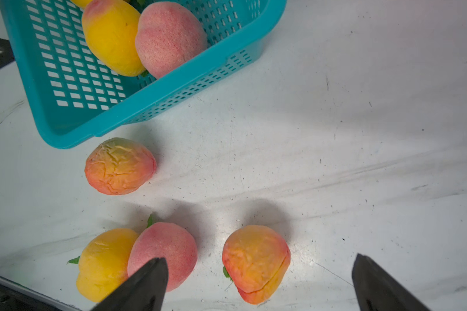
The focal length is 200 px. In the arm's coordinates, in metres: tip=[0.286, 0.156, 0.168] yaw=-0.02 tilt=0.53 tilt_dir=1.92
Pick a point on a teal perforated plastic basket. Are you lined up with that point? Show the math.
Teal perforated plastic basket: pixel (84, 99)
Going straight down, the gripper lands at: (286, 204)
Error right in the picture ≈ -0.230 m
Error up in the picture ≈ 0.116 m
Picture right, in the arm's axes = (cos(yaw), sin(yaw)) = (cos(-0.02), sin(-0.02)) = (1.000, -0.020)
Picture up, in the arm's axes = (-sin(yaw), cos(yaw)) = (0.020, 1.000)
Move = error right × picture right + error up × picture up = -0.230 × (1.000, -0.020) + 0.116 × (0.020, 1.000) = (-0.228, 0.121) m
Target = tip + move = (0.286, 0.156) + (-0.228, 0.121) = (0.058, 0.277) m
Length of the move = √((-0.228)² + 0.121²) = 0.258 m
Lined up (within 0.02 m)? 0.258 ≥ 0.02, so no
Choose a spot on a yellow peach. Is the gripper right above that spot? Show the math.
Yellow peach: pixel (111, 17)
Going straight down, the gripper lands at: (286, 204)
Error right in the picture ≈ -0.183 m
Error up in the picture ≈ 0.194 m
Picture right, in the arm's axes = (cos(yaw), sin(yaw)) = (cos(-0.02), sin(-0.02)) = (1.000, -0.020)
Picture up, in the arm's axes = (-sin(yaw), cos(yaw)) = (0.020, 1.000)
Move = error right × picture right + error up × picture up = -0.183 × (1.000, -0.020) + 0.194 × (0.020, 1.000) = (-0.179, 0.198) m
Target = tip + move = (0.286, 0.156) + (-0.179, 0.198) = (0.107, 0.354) m
Length of the move = √((-0.179)² + 0.198²) = 0.267 m
Lined up (within 0.02 m)? 0.267 ≥ 0.02, so no
